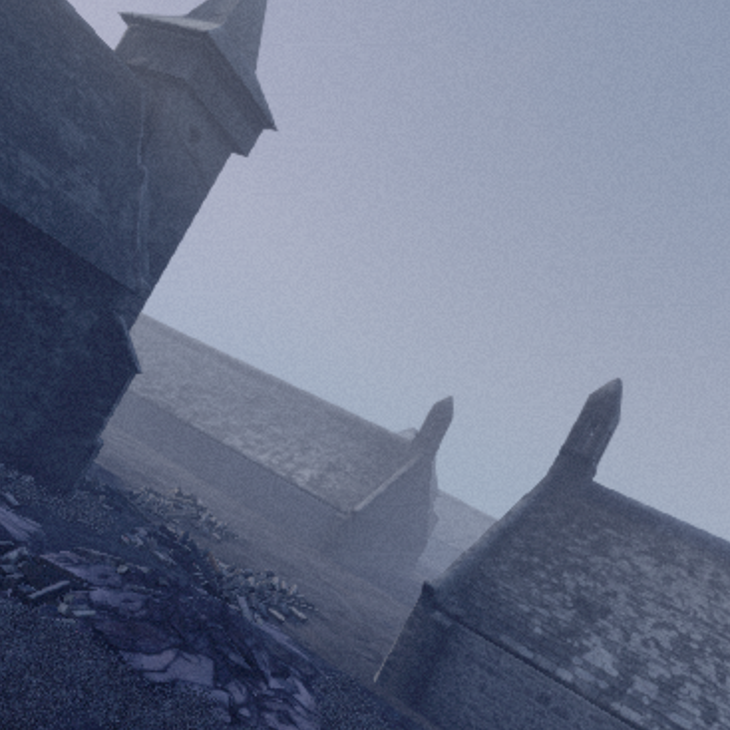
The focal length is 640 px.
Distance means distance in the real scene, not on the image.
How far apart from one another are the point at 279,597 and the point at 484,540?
729 centimetres

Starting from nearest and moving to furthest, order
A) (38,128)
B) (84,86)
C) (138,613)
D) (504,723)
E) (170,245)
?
(138,613) → (504,723) → (38,128) → (84,86) → (170,245)

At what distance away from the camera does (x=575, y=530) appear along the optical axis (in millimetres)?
21180

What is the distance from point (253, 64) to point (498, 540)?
1943 centimetres

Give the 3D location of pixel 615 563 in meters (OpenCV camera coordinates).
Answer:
(8.22, 6.58, 19.82)

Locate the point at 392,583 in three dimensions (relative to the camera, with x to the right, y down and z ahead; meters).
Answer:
(1.87, 14.54, 40.15)

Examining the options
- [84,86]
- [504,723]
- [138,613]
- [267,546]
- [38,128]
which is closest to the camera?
[138,613]

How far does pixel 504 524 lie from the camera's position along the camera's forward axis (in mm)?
20909

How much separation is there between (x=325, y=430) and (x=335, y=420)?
65.5 inches

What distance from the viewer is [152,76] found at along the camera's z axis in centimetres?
2344

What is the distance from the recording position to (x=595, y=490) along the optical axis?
76.4 feet

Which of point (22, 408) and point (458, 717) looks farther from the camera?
point (22, 408)

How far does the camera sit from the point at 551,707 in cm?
1579

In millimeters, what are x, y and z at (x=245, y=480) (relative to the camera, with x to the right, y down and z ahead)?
(-7802, 7849, 41565)

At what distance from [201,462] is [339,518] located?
1161 centimetres

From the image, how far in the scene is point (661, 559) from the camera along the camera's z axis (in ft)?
66.0

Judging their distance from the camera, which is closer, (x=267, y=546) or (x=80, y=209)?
(x=80, y=209)

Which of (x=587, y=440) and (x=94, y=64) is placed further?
(x=587, y=440)

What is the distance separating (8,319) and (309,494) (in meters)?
24.0

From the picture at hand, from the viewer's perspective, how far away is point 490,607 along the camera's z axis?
58.7ft

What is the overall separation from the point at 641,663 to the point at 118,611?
13.7 metres

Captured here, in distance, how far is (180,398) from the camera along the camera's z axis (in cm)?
4784

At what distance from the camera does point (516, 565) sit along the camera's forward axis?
19468mm
